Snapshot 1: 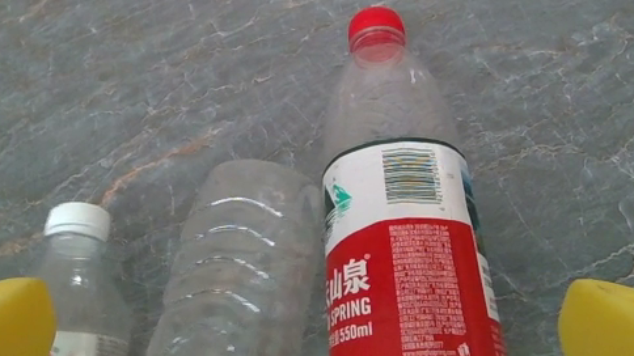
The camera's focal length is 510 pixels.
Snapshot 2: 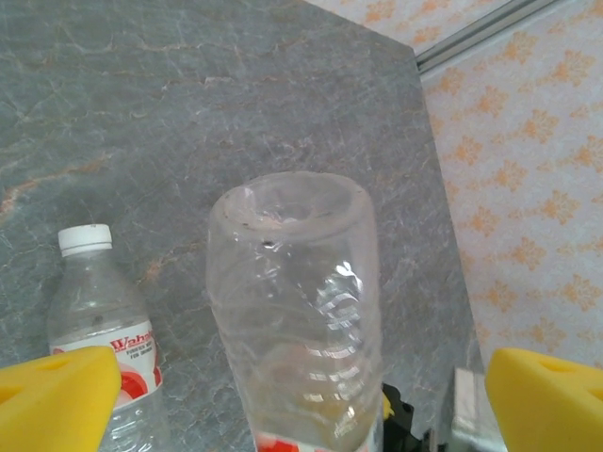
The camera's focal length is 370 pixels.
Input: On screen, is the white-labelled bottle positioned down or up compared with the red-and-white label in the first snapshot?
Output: down
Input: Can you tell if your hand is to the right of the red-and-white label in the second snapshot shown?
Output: Yep.
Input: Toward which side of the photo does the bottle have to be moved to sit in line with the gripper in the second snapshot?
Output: right
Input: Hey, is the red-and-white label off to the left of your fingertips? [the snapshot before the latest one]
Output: Nope.
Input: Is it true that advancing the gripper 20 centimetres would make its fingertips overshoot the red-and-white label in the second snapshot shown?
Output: Yep.
